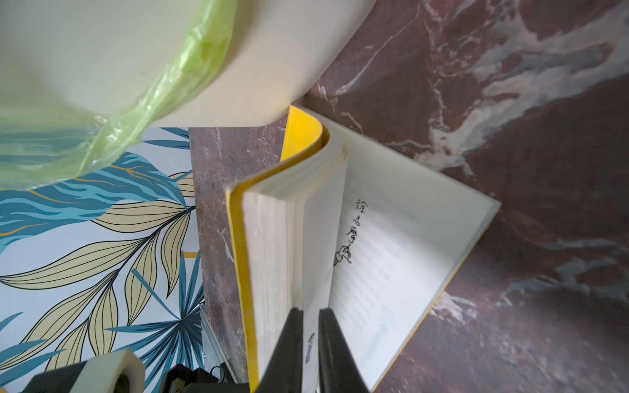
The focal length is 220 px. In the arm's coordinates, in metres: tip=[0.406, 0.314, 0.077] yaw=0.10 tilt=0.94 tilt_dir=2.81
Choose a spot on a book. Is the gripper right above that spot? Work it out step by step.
Book: at (357, 231)
Going straight down, the gripper lands at: (389, 275)
Gap right in the picture ~ -0.025 m
Gap up in the picture ~ 0.020 m
Picture right, in the arm's axes = (cos(yaw), sin(yaw)) = (cos(0.10), sin(0.10)) = (0.995, 0.100)
Picture up, in the arm's axes = (-sin(yaw), cos(yaw)) = (-0.100, 0.995)
Move = gap right * picture right + gap up * picture up = -0.025 * (0.995, 0.100) + 0.020 * (-0.100, 0.995) = (-0.027, 0.017) m
Goal = tip + move = (0.406, 0.314) + (-0.027, 0.017) = (0.379, 0.331) m
Distance to move = sqrt((-0.027)**2 + 0.017**2) = 0.032 m
Lined up (within 0.02 m)? 0.032 >= 0.02, so no
